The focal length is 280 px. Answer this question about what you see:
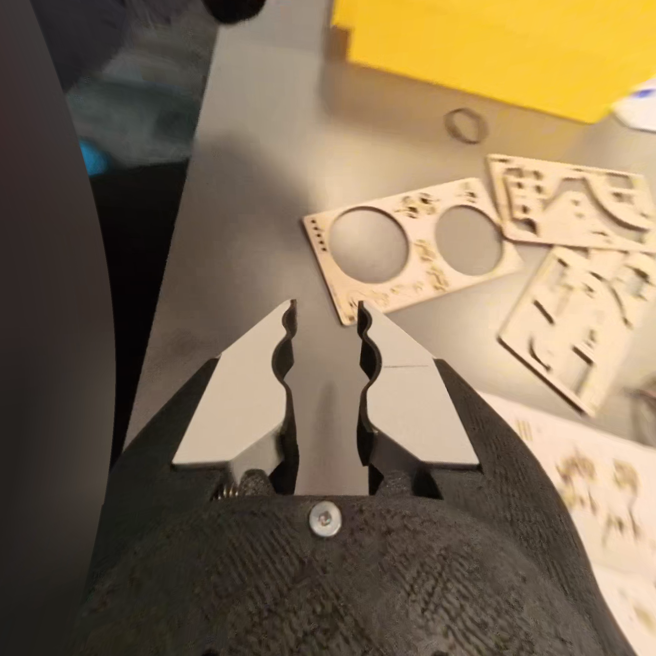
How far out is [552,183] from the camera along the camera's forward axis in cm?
26.3

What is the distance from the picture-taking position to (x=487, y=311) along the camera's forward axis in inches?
8.76

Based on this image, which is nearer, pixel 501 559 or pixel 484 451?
pixel 501 559

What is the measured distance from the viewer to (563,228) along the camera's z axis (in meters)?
0.248

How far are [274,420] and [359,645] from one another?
44 mm

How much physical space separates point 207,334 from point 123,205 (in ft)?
0.372

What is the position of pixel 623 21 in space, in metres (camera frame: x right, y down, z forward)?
(0.223, -0.231, 0.208)

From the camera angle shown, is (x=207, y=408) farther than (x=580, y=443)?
No

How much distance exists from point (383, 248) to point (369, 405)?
171 mm

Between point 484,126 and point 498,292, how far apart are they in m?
0.171

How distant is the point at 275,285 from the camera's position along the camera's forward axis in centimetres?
20.0

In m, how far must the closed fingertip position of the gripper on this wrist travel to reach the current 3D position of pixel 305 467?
0.107

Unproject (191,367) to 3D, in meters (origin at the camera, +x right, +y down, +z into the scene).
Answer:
(-0.089, 0.026, 0.179)

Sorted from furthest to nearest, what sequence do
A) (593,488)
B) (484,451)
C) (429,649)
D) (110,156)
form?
(110,156), (593,488), (484,451), (429,649)

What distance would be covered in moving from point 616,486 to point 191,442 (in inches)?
10.81

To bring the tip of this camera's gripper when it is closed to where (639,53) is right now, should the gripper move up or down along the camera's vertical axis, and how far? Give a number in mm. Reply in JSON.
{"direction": "up", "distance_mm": 212}

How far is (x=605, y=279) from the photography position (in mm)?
249

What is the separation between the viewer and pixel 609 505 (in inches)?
7.40

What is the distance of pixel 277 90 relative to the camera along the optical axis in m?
0.239

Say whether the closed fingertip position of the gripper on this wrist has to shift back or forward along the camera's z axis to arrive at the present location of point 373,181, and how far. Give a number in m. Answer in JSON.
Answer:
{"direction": "forward", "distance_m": 0.080}

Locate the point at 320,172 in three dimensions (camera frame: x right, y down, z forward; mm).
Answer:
(-6, -128, 227)

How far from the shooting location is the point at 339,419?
187mm

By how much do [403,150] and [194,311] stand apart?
224 mm

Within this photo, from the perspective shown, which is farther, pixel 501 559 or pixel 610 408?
pixel 610 408

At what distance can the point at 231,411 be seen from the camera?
7.6cm

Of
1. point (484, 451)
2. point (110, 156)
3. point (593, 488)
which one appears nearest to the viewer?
point (484, 451)

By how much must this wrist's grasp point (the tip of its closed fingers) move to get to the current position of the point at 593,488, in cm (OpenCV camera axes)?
(18.3, 12.4, 3.5)
